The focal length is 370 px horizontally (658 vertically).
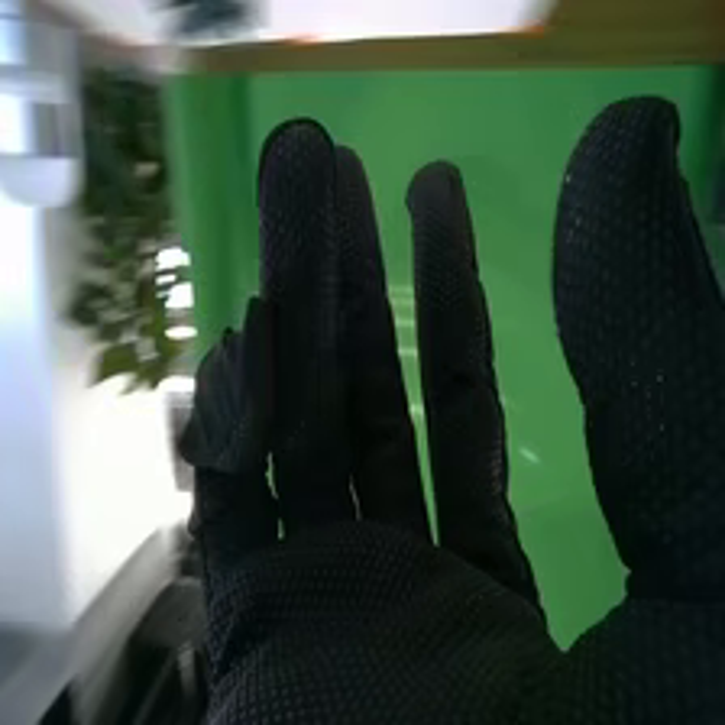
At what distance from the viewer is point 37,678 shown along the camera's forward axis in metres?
2.587

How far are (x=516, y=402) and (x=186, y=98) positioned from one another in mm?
1162

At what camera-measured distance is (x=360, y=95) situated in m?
1.123

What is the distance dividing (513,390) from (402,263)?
41.6 centimetres

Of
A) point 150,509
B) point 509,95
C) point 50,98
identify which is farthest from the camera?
point 150,509

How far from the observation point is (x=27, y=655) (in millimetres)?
2696

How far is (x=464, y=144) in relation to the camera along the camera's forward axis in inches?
42.96

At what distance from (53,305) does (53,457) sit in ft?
1.951

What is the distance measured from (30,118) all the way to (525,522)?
287.6cm

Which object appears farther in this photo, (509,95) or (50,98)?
(50,98)

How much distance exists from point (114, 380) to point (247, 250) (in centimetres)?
198.2

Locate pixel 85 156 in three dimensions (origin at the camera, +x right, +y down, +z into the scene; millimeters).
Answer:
(-1790, -729, 2313)

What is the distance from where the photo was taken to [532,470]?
3.882 feet

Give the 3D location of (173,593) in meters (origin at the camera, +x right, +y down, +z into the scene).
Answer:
(-1.627, 1.112, 3.063)

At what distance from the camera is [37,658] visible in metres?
2.673

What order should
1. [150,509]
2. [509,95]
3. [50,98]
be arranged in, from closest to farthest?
[509,95] < [50,98] < [150,509]

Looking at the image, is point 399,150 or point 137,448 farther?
point 137,448

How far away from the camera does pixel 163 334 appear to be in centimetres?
275.8

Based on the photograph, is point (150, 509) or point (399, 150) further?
point (150, 509)

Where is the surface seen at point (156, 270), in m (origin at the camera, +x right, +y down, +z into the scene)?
(-1.550, -0.374, 2.696)

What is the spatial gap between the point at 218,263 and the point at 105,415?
203.9cm

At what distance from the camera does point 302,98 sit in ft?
3.764

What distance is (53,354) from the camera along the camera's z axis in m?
2.359
